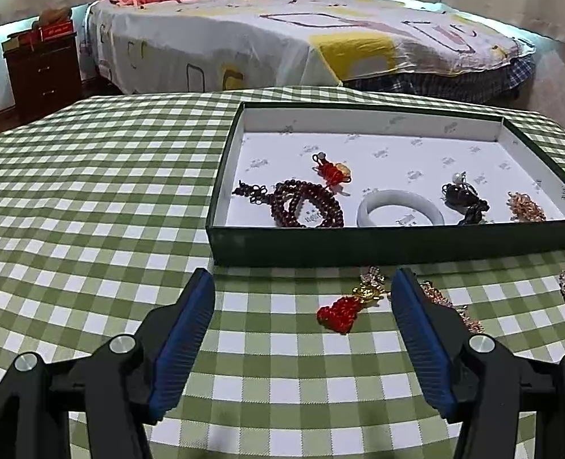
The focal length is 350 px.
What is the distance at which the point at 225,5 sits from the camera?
1.150 metres

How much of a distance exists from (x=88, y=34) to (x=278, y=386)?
2314mm

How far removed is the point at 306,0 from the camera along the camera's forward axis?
1.278 meters

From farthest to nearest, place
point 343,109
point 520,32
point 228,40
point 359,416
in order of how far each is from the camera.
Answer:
point 520,32 > point 228,40 > point 343,109 > point 359,416

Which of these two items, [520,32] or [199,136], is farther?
[520,32]

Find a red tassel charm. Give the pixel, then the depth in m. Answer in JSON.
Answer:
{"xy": [343, 311], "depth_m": 0.195}

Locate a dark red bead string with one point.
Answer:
(304, 208)

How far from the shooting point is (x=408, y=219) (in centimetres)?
27.1

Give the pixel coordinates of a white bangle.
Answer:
(400, 210)

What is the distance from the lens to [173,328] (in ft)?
0.282

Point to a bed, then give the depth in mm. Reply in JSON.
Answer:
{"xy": [304, 42], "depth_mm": 531}

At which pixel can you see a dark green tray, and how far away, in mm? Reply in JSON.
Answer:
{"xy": [390, 245], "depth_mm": 219}

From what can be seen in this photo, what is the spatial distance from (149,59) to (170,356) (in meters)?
1.209

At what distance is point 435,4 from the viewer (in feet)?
4.937

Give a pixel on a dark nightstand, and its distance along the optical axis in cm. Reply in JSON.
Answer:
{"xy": [45, 77], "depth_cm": 155.6}

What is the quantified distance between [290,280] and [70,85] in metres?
2.136

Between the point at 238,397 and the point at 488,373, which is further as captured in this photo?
the point at 238,397

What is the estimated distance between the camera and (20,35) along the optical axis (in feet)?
4.370

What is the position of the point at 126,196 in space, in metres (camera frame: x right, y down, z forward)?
(-0.140, -0.026, 0.292)

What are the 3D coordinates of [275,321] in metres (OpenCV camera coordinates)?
(-0.004, 0.054, 0.202)

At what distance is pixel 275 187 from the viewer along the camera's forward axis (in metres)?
0.287

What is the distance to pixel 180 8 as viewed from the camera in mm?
1150

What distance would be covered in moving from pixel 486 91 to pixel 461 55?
0.322 meters
